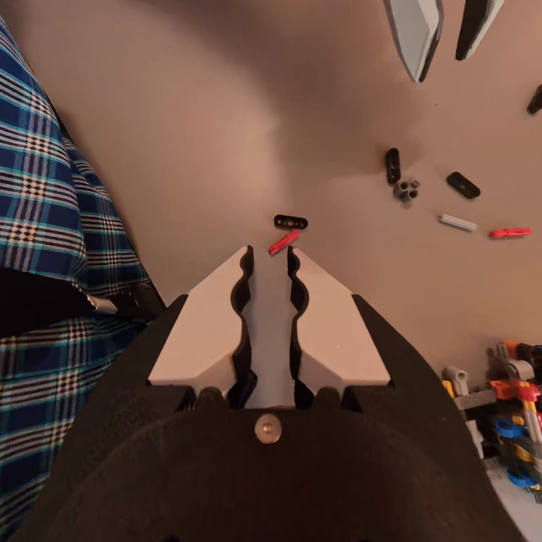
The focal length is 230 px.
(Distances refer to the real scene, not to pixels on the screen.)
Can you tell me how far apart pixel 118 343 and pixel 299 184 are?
153 mm

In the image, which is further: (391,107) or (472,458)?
(391,107)

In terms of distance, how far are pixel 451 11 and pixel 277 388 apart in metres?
0.297

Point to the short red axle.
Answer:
(283, 242)

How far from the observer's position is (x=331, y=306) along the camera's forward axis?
8.8 centimetres

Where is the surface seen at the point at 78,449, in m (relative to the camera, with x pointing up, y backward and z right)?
(-0.038, -0.049, -0.042)

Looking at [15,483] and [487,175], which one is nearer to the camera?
[15,483]

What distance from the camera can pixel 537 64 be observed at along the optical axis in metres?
0.161

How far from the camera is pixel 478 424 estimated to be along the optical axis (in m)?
0.145

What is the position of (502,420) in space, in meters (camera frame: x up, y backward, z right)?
(-0.086, -0.131, 0.133)

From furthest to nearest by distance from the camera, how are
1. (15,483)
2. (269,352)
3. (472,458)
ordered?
(269,352) > (15,483) > (472,458)

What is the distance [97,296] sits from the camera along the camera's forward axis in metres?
0.131

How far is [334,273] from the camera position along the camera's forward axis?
159mm

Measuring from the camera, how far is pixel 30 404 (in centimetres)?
8.7

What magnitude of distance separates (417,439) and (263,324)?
0.113m

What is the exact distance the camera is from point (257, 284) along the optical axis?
0.523ft

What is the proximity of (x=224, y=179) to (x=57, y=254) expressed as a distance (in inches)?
4.16

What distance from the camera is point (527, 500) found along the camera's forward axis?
149 mm
